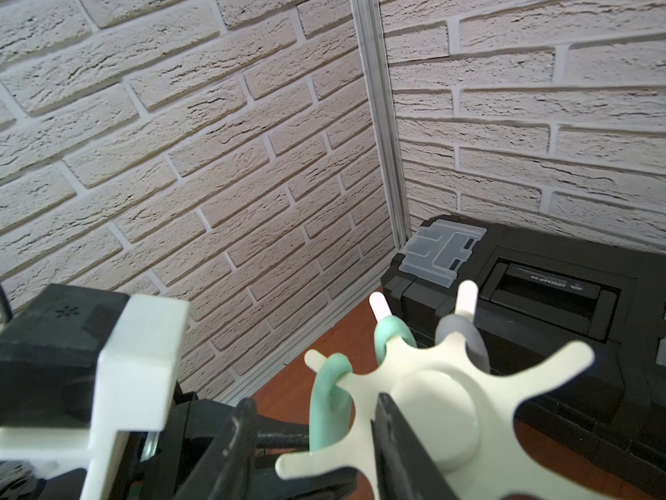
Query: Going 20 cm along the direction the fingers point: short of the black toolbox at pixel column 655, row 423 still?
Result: No
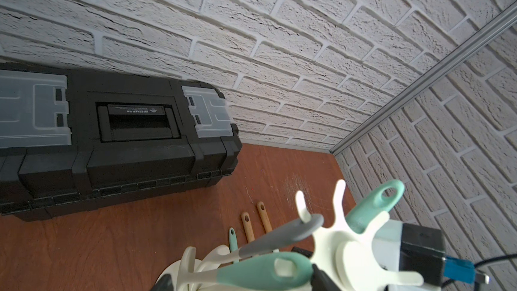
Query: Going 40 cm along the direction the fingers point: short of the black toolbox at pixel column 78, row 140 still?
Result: No
